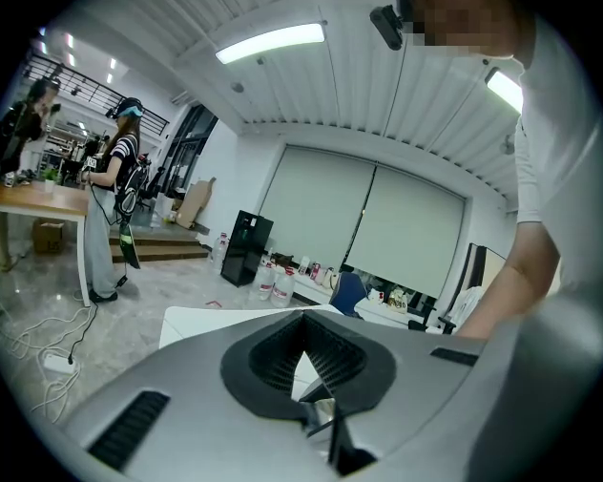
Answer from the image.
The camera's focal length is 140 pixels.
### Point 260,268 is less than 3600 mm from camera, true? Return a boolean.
True

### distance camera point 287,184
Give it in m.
About 2.671 m.

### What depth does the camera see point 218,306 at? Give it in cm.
About 142.5 cm.

